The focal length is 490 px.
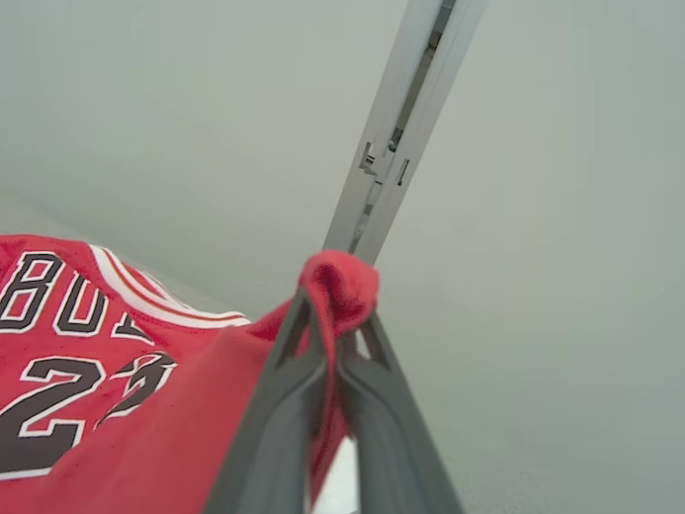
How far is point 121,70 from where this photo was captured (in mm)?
687

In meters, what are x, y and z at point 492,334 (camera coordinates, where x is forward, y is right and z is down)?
(0.664, 0.200, 0.103)

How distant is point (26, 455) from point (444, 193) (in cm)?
52.4

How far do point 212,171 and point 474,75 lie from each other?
0.375 metres

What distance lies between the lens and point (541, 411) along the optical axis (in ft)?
2.225

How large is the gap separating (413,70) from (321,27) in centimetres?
12.7

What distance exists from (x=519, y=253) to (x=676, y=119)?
219 mm

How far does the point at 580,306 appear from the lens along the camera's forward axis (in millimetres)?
624

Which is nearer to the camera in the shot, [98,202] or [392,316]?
[392,316]

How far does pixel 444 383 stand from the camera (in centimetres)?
70.3

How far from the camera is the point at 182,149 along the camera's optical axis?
0.698 metres

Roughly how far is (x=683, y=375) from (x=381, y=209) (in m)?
0.426

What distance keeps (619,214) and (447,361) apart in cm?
28.5

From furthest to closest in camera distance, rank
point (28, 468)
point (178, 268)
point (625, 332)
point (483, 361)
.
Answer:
point (178, 268)
point (483, 361)
point (625, 332)
point (28, 468)

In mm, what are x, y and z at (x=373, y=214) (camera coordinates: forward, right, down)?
(658, 41, -57)

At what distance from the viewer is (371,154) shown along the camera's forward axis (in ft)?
2.087

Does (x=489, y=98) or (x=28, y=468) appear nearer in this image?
(x=28, y=468)

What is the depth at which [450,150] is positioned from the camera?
60.9cm

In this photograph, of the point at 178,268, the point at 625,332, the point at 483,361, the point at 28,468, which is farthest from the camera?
the point at 178,268

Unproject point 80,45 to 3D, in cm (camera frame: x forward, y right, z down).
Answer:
(69.2, -38.7, -31.3)

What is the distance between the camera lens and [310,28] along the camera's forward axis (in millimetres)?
606

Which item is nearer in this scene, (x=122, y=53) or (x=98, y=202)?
(x=122, y=53)

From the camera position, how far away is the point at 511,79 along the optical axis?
569 mm
